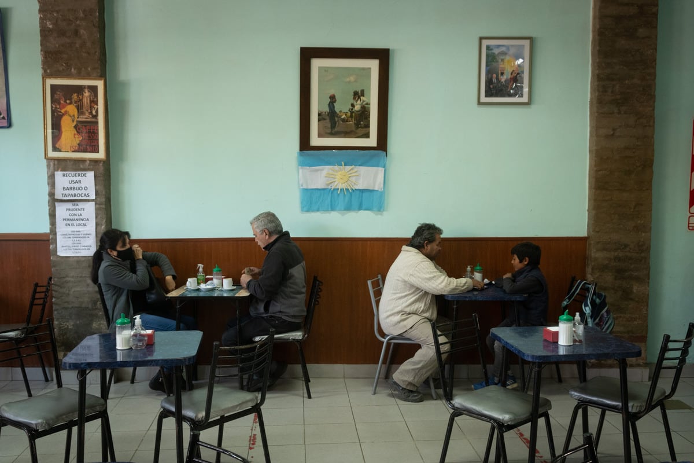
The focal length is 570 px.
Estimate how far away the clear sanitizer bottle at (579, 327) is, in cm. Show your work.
Opposite edges: (578, 312), (578, 342)
Physical size ≈ 17.0 cm
Size in pixels = 342 − 312 = 30 px
Distance = focal length × physical size / size in pixels = 570 × 17.0 / 30 = 323.0 cm
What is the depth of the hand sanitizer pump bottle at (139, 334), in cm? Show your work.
Opposite edges: (139, 315), (137, 349)
Physical size ≈ 17.9 cm
Size in pixels = √((139 − 137)² + (349 − 315)²) = 34 px
Distance = focal length × physical size / size in pixels = 570 × 17.9 / 34 = 300.1 cm
